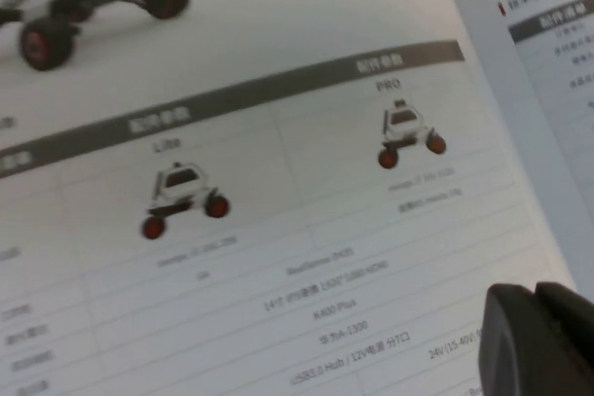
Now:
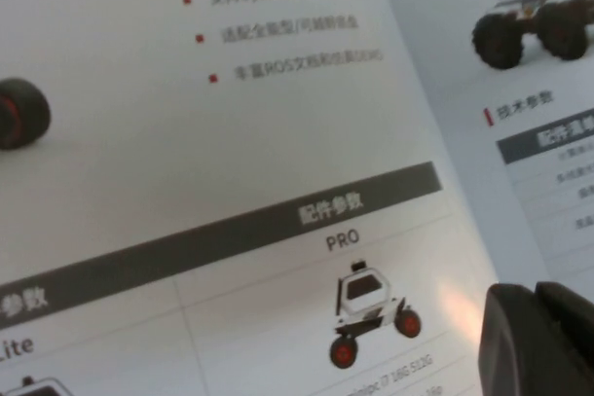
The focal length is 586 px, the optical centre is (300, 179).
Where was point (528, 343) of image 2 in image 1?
on the gripper
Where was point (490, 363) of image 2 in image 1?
on the gripper
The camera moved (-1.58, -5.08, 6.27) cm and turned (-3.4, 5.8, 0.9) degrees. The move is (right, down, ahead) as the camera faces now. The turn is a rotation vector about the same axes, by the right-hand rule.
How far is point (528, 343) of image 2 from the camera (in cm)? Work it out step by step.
Match in image 1: it moves with the camera, so can't triangulate
Depth by eye ≈ 8.6 cm
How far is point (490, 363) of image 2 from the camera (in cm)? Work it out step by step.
Match in image 1: it moves with the camera, so can't triangulate
Depth by eye ≈ 10.7 cm
